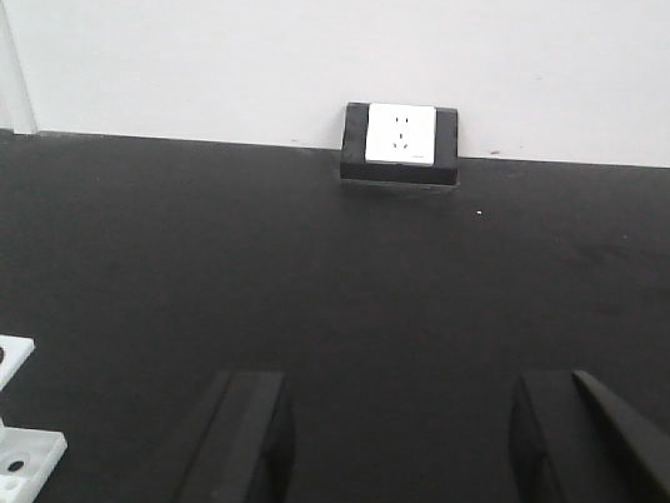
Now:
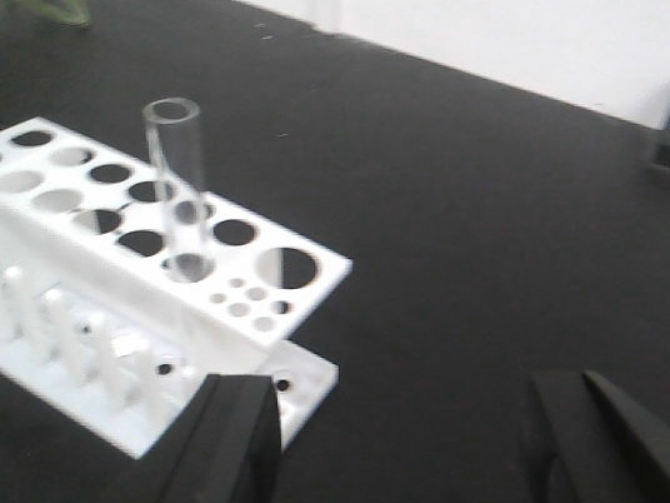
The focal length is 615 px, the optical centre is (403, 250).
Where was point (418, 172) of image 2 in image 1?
[131, 242]
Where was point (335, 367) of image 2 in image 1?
[61, 434]
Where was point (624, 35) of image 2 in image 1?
[289, 81]
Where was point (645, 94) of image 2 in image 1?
[324, 124]
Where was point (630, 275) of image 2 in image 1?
[324, 275]
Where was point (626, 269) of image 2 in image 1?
[321, 271]
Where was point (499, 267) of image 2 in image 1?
[213, 302]
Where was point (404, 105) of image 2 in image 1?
[112, 185]
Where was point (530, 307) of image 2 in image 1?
[242, 326]
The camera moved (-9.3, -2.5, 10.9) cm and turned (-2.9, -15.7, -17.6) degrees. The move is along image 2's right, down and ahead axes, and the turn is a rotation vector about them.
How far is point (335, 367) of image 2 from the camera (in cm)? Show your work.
In image 1: (61, 434)
Lens distortion: small
Corrected for the turn = (61, 434) rotated by (2.9, 15.7, 17.6) degrees = (228, 308)
Parallax in x = 228 - 335 = -107 px
Pixels from centre = 228 - 403 = -175 px
Depth = (focal length * move right - pixels from centre * move ahead) / parallax = (615 * (-9.3) - (-175) * 10.9) / (-107) = (-5719.5 - (-1907.5)) / (-107) = -3812 / (-107) = 35.6 cm
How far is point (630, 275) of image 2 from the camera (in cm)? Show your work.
In image 1: (324, 275)
Lens distortion: small
Corrected for the turn = (324, 275) rotated by (2.9, 15.7, 17.6) degrees = (492, 245)
Parallax in x = 492 - 630 = -138 px
Pixels from centre = 492 - 403 = 89 px
Depth = (focal length * move right - pixels from centre * move ahead) / parallax = (615 * (-9.3) - 89 * 10.9) / (-138) = (-5719.5 - 970.1) / (-138) = -6689.6 / (-138) = 48.5 cm
